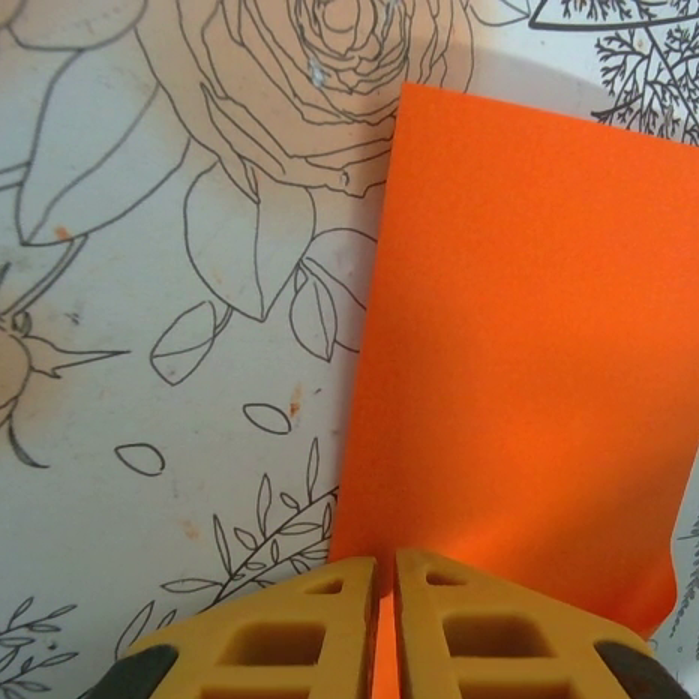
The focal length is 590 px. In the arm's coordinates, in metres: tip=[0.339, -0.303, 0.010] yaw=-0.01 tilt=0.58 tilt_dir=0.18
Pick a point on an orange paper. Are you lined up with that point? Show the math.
Orange paper: at (542, 330)
Spot straight below the gripper: (379, 576)
Offset right in the picture: about 0.031 m
Offset up in the picture: about 0.036 m
Picture right, in the arm's axes = (cos(yaw), sin(yaw)) = (cos(-0.01), sin(-0.01)) = (1.000, -0.010)
Picture up, in the arm's axes = (-sin(yaw), cos(yaw)) = (0.010, 1.000)
Move = offset right * picture right + offset up * picture up = 0.031 * (1.000, -0.010) + 0.036 * (0.010, 1.000) = (0.031, 0.036) m
New position = tip + move = (0.339, -0.303) + (0.031, 0.036) = (0.370, -0.267) m
Distance to move = sqrt(0.031^2 + 0.036^2) = 0.048 m
Lined up (within 0.02 m)? 0.048 >= 0.02, so no
